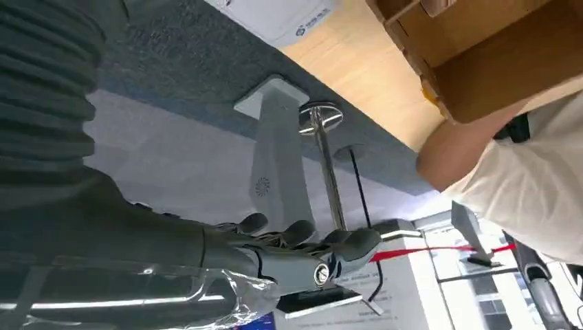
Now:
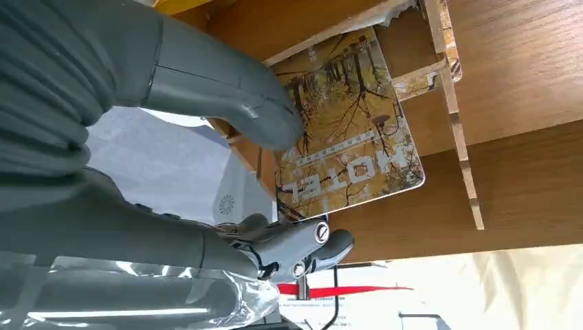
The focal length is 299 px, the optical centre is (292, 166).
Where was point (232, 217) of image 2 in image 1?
[271, 197]
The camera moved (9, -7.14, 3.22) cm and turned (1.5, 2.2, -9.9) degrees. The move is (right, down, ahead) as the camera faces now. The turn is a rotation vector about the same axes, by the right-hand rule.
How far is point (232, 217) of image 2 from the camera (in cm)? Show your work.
In image 1: (271, 197)
Lens distortion: small
Without the rotation = (271, 197) rotated by (-1.5, -2.2, 9.9) degrees = (254, 200)
Parallax in x = 254 - 232 = 22 px
Pixels from centre = 254 - 292 = -38 px
Depth = (focal length · move right - pixels from centre · move ahead) / parallax = (299 · 9 - (-38) · 3.22) / 22 = (2691 - (-122.36)) / 22 = 2813.36 / 22 = 127.9 cm
